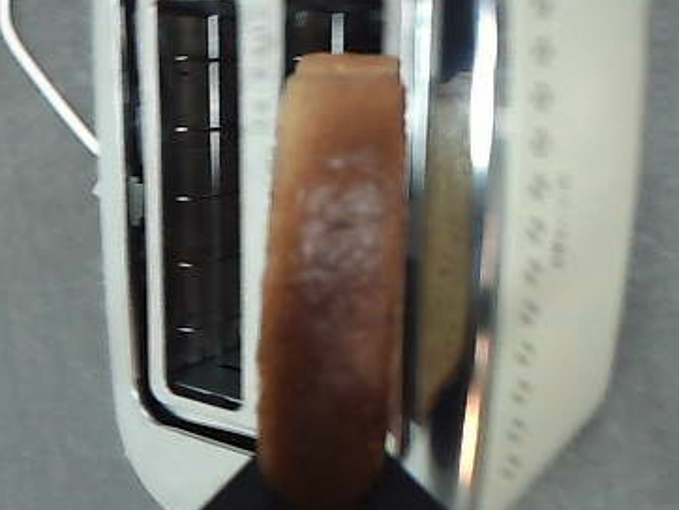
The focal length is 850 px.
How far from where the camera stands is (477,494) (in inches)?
10.29

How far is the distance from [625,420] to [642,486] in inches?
1.30

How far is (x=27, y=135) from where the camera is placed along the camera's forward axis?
1.965ft

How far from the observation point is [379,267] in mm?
105

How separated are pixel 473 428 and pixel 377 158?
0.532ft

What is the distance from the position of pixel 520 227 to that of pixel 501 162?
2.6 cm

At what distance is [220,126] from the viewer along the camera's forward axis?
323 millimetres

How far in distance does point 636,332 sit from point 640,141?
8.9cm

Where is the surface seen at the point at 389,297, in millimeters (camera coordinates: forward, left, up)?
(106, -6, -5)

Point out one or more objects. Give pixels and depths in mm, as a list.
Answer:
- toaster (563, 184): 283 mm

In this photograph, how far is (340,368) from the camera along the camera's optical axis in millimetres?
106

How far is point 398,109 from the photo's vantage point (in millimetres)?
110

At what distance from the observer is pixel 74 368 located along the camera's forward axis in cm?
62.7

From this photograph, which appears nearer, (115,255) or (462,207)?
(462,207)

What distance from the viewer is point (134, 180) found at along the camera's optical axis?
1.014 ft

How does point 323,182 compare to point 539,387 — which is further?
point 539,387

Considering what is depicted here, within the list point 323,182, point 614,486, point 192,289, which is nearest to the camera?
point 323,182

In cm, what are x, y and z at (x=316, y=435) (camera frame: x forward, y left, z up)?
(10.8, 0.3, -2.3)
